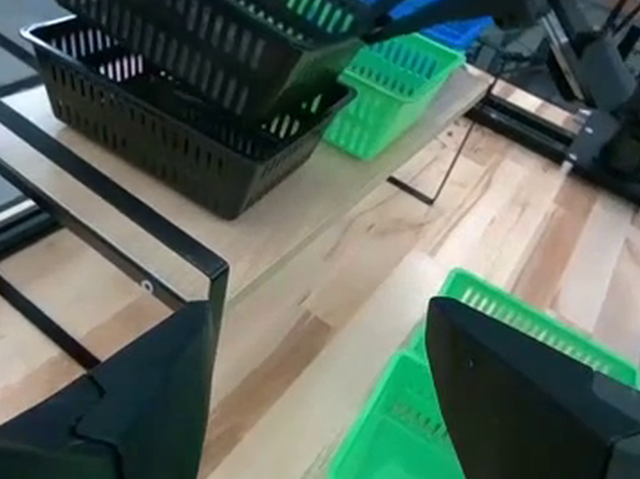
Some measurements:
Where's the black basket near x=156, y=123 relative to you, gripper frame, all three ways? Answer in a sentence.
The displacement from the fingertips to the black basket in the end-effector frame is 0.066 metres to the left, 0.003 metres up and 0.195 metres forward.
